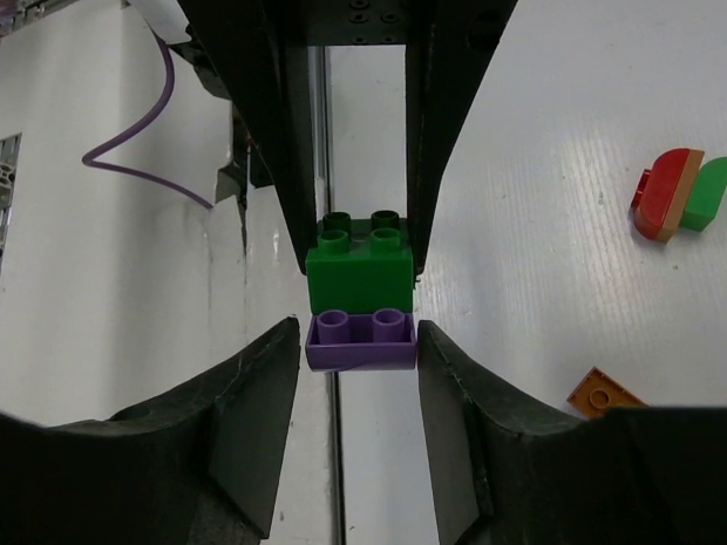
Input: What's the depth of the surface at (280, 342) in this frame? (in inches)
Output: 4.9 inches.
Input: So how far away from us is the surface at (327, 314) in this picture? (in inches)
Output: Roughly 5.5 inches from the viewpoint.
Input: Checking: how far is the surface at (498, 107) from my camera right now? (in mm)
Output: It's about 424 millimetres away.
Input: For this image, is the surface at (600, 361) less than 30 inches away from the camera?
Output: Yes.
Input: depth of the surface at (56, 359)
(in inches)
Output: I'd say 22.6 inches.
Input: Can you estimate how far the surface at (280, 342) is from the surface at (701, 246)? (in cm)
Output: Best guess: 35.0 centimetres.
